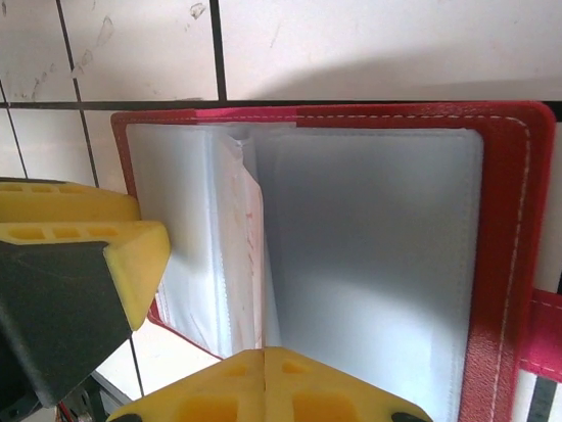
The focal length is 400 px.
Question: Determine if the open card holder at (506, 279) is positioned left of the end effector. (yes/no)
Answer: no

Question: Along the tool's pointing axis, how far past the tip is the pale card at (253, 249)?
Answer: 0.045 m

